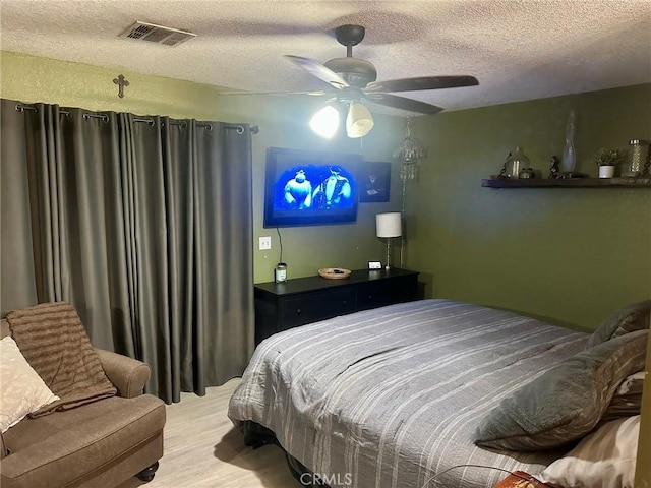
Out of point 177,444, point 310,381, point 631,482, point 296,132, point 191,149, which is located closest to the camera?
point 631,482

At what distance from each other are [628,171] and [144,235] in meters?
3.51

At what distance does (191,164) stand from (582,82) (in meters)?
2.86

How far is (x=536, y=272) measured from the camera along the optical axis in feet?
13.1

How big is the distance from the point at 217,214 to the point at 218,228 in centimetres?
11

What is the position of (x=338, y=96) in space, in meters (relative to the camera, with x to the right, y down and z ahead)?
(0.07, -0.77, 2.42)

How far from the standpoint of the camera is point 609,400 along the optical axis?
5.16 ft

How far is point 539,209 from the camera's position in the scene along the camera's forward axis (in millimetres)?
3945

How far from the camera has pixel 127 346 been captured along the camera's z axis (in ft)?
10.6

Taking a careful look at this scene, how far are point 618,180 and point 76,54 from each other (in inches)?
146

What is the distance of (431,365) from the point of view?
93.7 inches

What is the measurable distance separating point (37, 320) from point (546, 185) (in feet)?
12.1

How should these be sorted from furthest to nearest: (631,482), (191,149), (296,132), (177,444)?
(296,132) > (191,149) > (177,444) > (631,482)

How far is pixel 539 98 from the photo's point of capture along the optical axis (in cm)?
386

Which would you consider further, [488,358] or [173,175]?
[173,175]

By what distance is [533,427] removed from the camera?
157cm

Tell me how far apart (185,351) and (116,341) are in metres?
0.51

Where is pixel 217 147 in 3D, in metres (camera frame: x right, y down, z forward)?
(-0.82, -0.73, 3.54)

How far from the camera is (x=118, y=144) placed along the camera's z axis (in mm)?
3104

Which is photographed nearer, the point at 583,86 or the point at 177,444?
the point at 177,444

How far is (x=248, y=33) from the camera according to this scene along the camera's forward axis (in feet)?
7.68

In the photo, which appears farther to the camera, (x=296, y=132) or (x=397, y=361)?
(x=296, y=132)

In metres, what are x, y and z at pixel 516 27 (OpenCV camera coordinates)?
(0.91, -1.03, 2.22)
